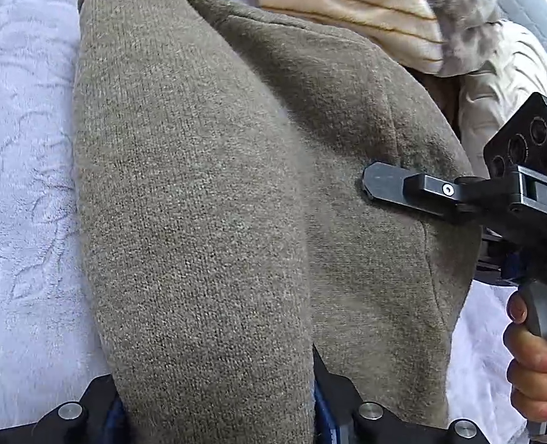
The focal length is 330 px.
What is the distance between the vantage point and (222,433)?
69 mm

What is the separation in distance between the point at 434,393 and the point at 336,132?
0.468ft

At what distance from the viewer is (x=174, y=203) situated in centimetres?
8.4

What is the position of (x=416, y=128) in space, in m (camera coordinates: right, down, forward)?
(0.077, -0.051, 0.163)

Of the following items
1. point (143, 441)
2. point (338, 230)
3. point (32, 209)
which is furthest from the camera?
point (338, 230)

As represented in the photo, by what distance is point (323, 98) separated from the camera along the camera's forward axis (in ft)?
0.515

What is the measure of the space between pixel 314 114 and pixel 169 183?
3.94 inches

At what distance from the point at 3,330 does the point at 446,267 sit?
199 mm

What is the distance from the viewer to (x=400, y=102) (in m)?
0.162

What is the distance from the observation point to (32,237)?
95mm

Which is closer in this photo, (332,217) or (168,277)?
(168,277)

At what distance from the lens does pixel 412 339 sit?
0.483 feet

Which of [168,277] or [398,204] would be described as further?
[398,204]

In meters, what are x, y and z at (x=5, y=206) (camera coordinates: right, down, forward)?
(-0.094, -0.009, 0.091)

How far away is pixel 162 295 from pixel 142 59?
0.252 feet

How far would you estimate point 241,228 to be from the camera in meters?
0.086

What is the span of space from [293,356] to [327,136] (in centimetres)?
11.6

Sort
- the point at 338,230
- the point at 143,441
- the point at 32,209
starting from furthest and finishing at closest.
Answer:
the point at 338,230
the point at 32,209
the point at 143,441

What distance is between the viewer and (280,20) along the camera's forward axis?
157mm

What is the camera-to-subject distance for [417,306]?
0.493 ft

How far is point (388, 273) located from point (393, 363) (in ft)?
0.144

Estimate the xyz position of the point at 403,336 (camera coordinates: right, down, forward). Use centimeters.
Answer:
(6.5, 5.3, 14.8)

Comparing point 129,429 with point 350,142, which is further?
point 350,142
